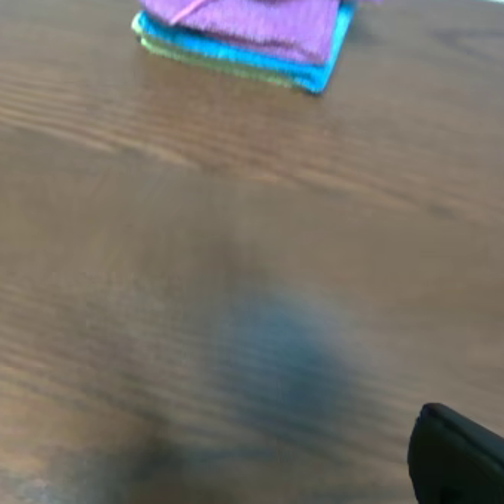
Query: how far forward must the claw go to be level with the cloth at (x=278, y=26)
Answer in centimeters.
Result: ~32.4 cm
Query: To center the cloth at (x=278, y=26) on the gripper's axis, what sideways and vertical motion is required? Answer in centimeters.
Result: 6.9 cm to the right, 6.8 cm up
